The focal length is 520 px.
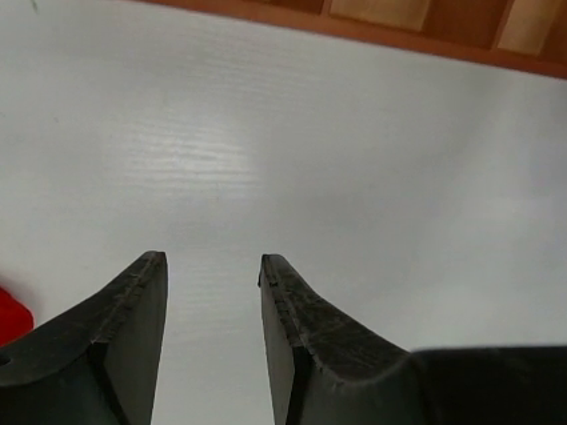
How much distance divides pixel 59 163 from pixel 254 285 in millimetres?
128

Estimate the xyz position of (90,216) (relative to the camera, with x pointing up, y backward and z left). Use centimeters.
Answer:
(-0.2, -23.4, 9.0)

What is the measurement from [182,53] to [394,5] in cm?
10.7

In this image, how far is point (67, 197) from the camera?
0.740ft

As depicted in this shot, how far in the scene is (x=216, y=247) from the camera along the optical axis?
27.2cm

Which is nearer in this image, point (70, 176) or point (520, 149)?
point (70, 176)

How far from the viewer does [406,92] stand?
0.279m

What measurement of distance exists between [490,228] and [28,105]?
0.954 ft

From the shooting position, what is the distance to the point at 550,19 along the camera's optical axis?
297mm

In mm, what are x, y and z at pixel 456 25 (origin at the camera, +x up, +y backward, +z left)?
(87, -249, -80)

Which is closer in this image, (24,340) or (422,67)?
(24,340)

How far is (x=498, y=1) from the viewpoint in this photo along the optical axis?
231 millimetres

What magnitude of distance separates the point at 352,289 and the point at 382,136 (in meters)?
0.100

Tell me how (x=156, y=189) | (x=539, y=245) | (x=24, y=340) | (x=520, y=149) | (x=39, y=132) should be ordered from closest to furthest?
(x=24, y=340)
(x=39, y=132)
(x=156, y=189)
(x=520, y=149)
(x=539, y=245)

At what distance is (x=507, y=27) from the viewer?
0.940 ft

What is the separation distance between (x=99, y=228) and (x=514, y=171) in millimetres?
256

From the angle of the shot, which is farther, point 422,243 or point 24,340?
point 422,243

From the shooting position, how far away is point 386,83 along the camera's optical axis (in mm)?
271

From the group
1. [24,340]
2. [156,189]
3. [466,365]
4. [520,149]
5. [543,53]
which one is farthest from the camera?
[520,149]

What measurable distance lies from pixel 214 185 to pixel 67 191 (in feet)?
0.227

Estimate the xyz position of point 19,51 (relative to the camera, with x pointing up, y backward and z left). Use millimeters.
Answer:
(63, -192, 102)

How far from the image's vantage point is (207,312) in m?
0.289

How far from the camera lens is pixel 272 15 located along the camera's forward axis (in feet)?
0.613
